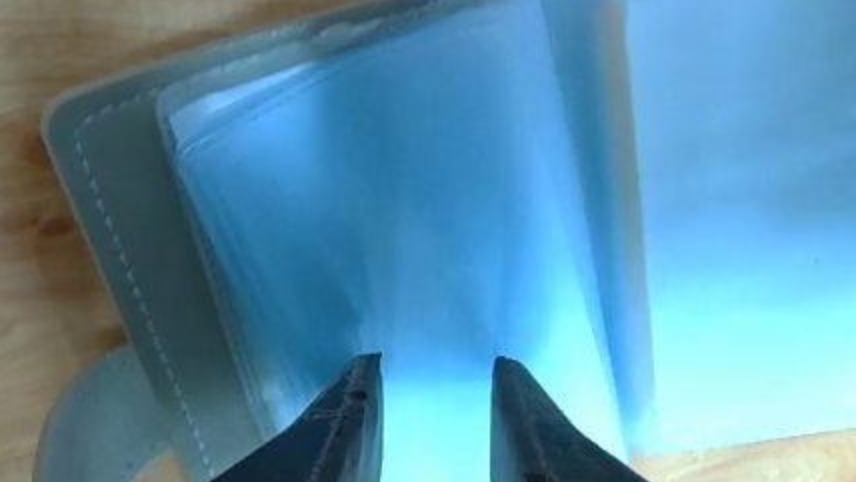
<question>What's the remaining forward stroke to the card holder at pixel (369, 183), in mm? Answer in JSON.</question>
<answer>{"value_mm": 13}</answer>
